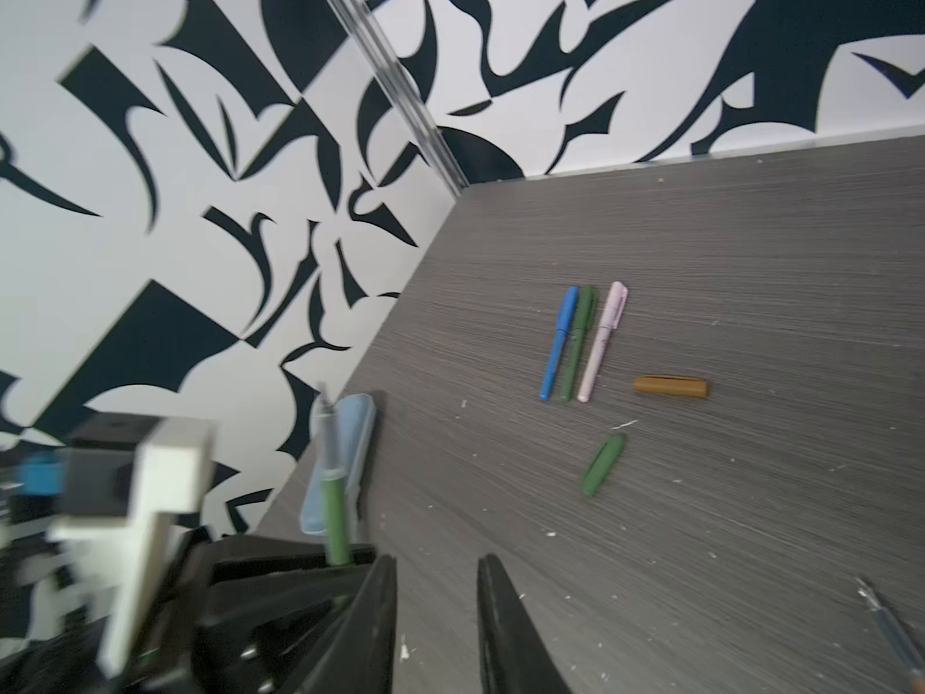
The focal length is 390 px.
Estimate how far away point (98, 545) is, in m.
0.156
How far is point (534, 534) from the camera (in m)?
0.361
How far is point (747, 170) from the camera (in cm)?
42.9
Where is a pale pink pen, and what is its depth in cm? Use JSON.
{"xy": [615, 299], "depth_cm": 42.7}
